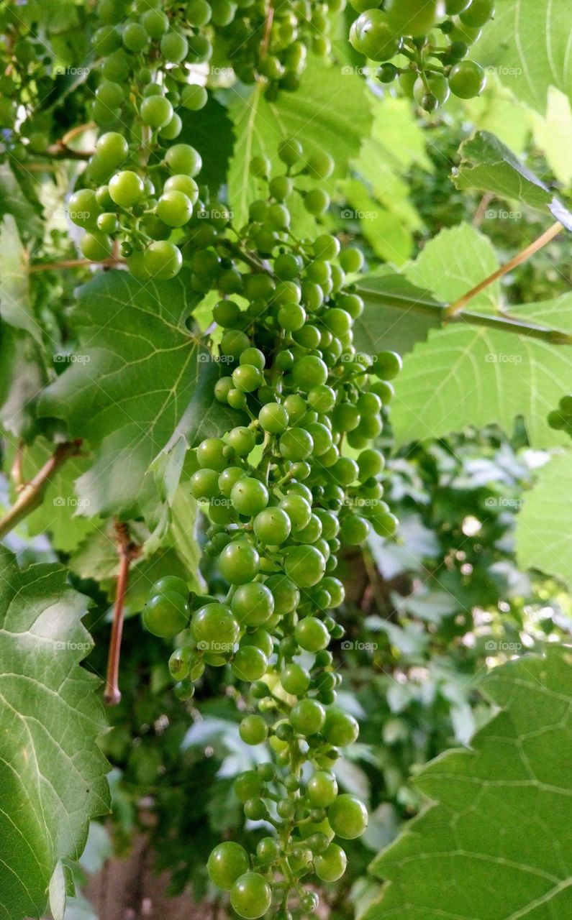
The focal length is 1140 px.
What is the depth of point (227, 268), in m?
0.304
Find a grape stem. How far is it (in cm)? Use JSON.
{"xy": [118, 613], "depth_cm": 34.2}
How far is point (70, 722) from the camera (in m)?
0.266
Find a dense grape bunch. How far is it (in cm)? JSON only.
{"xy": [281, 532], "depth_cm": 24.5}
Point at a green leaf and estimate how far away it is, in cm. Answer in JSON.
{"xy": [128, 385], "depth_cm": 31.5}
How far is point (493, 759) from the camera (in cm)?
23.2
